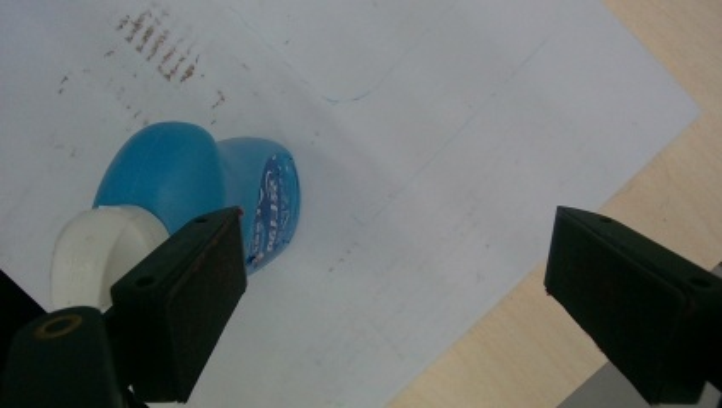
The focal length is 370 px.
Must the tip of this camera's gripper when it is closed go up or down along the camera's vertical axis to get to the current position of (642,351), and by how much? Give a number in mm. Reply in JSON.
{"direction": "down", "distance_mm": 21}

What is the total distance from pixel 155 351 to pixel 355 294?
253 millimetres

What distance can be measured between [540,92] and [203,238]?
29.1cm

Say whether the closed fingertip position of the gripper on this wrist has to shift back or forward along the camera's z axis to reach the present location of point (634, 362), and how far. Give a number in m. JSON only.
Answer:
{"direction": "back", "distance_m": 0.041}

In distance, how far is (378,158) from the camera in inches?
11.81

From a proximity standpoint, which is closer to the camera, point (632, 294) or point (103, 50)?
point (632, 294)

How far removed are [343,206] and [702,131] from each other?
28.8 centimetres

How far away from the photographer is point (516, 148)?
295 millimetres

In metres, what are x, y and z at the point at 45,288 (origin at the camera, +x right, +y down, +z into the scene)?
(-0.276, 0.074, 0.322)

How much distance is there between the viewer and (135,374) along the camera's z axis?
0.06 m

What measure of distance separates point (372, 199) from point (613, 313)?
9.17 inches

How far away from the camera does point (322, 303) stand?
311mm

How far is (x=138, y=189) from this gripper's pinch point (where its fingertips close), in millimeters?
97

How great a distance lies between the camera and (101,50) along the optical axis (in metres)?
0.30

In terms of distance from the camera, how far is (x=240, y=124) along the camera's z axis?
0.990 ft

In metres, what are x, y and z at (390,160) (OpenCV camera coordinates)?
(0.024, -0.035, 0.300)

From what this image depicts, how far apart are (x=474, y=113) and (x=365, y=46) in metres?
0.10

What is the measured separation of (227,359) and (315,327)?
84 millimetres

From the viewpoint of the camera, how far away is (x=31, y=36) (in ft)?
0.99

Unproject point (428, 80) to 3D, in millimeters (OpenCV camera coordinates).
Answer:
(54, -97, 293)

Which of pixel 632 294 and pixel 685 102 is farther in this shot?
pixel 685 102

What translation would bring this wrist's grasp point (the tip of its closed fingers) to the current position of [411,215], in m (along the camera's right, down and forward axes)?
(0.033, 0.003, 0.190)

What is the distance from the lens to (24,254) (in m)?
0.32

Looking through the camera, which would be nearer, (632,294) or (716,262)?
(632,294)

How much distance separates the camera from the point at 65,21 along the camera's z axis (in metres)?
0.30
